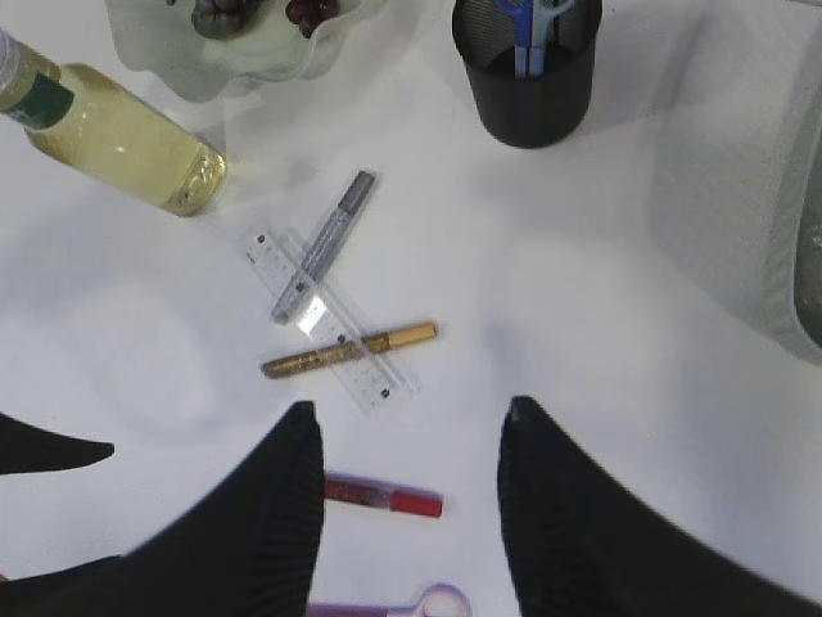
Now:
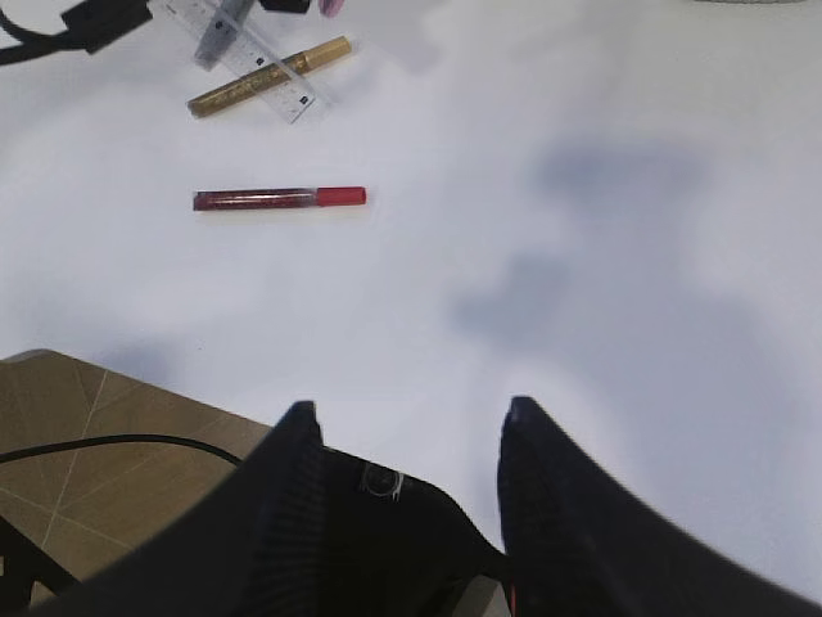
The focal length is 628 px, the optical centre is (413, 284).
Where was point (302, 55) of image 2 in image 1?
[386, 338]
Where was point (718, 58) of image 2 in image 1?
out of view
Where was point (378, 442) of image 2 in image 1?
out of view
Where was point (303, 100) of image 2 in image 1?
[384, 394]
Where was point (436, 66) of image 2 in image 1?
[526, 372]
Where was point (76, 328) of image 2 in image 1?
hidden
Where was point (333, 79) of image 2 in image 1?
[414, 363]
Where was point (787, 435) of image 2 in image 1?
out of view
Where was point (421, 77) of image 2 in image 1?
[510, 382]
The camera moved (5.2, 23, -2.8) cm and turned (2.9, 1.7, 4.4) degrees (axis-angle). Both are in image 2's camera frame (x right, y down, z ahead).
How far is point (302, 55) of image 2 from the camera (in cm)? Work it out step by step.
Match in image 1: (386, 338)
Lens distortion: small
With the camera's turn undone = (386, 338) rotated by (-2.9, -1.7, -4.4) degrees = (373, 373)
Parallax in y = 373 - 55 = 318 px
Pixels from centre = 373 - 284 = 89 px
Depth = (focal length * move down - pixels from centre * move ahead) / parallax = (628 * 23 - 89 * (-2.8)) / 318 = (14444 - (-249.2)) / 318 = 14693.2 / 318 = 46.2 cm
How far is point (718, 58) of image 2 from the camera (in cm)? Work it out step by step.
Match in image 1: out of view, so can't triangulate
Depth ~ 40.2 cm
